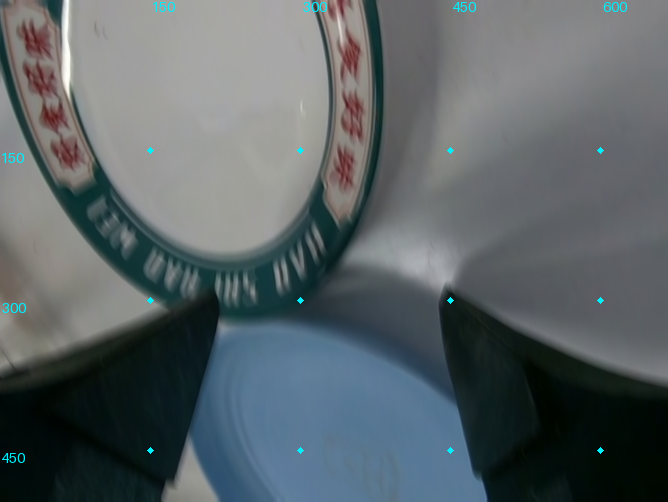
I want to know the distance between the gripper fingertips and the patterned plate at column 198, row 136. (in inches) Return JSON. {"value_in": 3.7}
